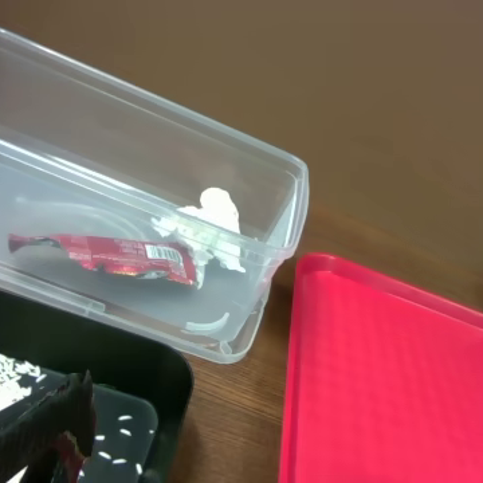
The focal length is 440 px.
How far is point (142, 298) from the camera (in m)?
0.324
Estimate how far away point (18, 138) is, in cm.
42.6
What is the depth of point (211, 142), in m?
0.418
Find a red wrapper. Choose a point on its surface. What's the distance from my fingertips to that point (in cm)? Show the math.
Where the fingertips would meet: pixel (303, 396), depth: about 9.5 cm
Red wrapper: pixel (114, 259), depth: about 31.4 cm
Ahead = object depth - fingertip depth = 31.4 - 9.5 = 21.9 cm
Right of the fingertips: about -13.9 cm
Down from the fingertips: about -2.1 cm
Straight-line distance = sqrt(ahead^2 + right^2 + down^2) = sqrt(21.9^2 + (-13.9)^2 + (-2.1)^2) = 26.0 cm
